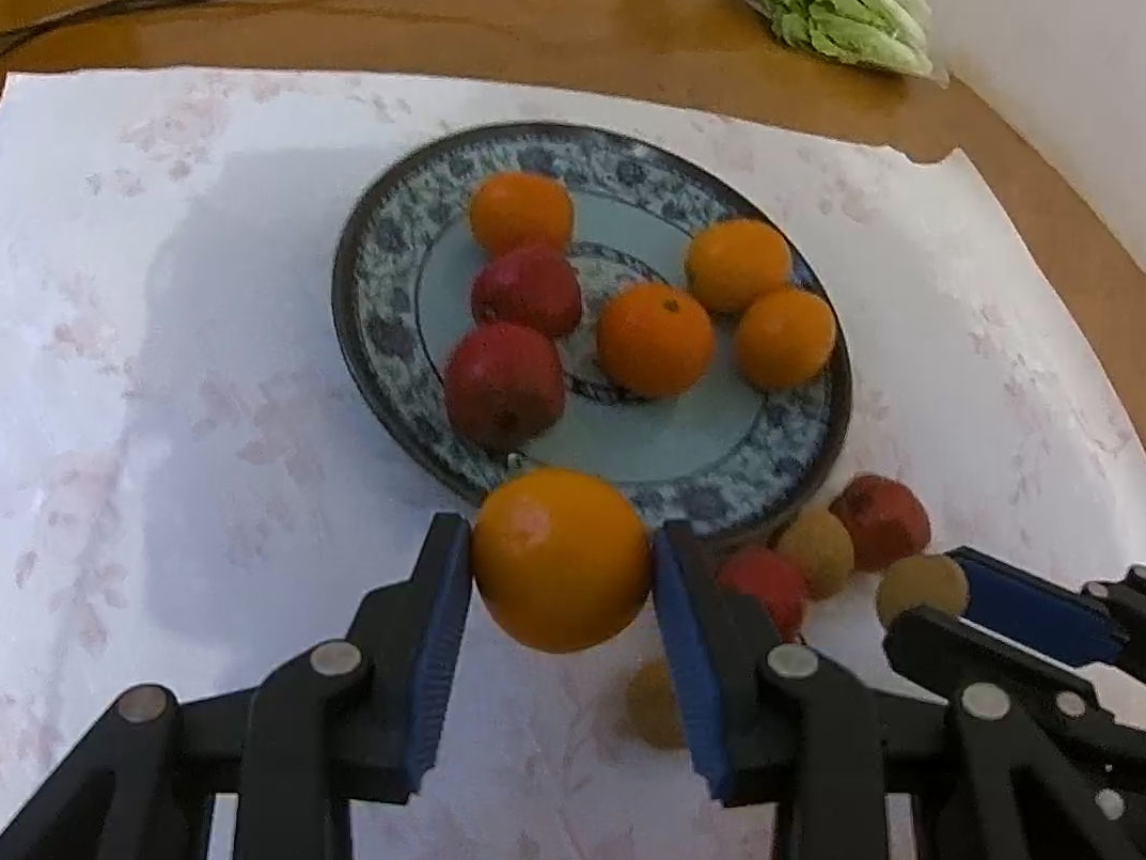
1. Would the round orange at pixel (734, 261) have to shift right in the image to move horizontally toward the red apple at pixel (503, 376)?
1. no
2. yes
1
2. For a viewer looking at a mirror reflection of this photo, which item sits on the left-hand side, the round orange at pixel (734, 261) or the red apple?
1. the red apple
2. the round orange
2
